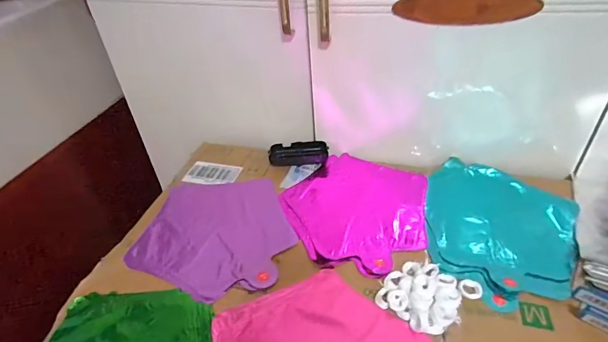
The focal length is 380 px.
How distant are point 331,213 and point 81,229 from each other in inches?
24.64

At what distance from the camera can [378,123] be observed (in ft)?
2.35

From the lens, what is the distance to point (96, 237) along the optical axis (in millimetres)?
910

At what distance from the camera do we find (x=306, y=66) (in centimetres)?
66.9

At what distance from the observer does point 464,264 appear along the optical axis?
0.53m

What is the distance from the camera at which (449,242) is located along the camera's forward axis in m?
0.57

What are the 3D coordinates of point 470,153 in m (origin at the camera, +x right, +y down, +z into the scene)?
(0.300, -0.031, 0.696)

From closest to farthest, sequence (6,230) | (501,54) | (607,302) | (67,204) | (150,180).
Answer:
(607,302)
(501,54)
(6,230)
(67,204)
(150,180)

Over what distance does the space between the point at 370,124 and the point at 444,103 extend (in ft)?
0.44

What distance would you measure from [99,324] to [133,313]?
0.04m

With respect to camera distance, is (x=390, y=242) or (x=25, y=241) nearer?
(x=390, y=242)

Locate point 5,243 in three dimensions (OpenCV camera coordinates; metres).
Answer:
(-0.601, 0.147, 0.771)

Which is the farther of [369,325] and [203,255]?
[203,255]

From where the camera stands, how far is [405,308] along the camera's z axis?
0.48 metres

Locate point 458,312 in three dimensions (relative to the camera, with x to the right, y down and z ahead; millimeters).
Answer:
(189, 173, 476)

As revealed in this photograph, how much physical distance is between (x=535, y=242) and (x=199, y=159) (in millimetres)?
608

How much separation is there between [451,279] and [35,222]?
32.39 inches

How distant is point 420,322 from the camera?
0.46m

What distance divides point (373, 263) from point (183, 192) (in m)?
0.36

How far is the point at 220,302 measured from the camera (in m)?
0.50

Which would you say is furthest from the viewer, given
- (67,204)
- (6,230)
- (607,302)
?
(67,204)

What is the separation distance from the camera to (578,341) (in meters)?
0.44

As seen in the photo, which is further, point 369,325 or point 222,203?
point 222,203
